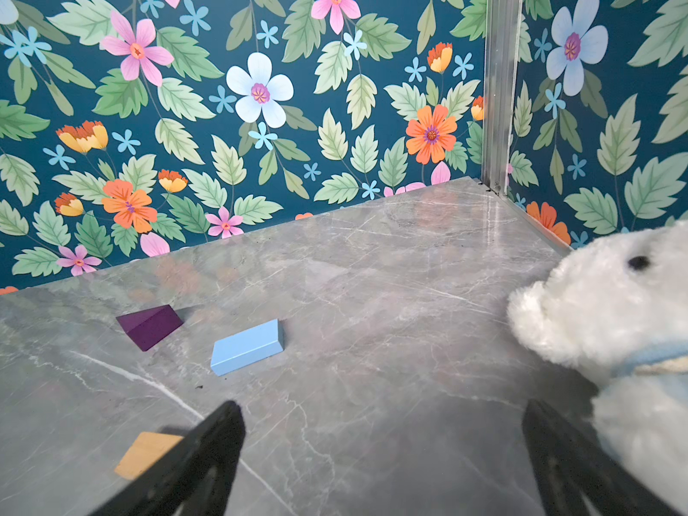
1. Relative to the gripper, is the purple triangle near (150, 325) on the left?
Yes
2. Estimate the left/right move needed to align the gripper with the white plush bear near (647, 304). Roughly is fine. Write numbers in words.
Right twelve centimetres
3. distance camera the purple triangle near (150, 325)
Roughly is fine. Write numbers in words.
Thirty-one centimetres
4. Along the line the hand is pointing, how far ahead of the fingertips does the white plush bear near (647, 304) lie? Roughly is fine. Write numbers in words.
Five centimetres
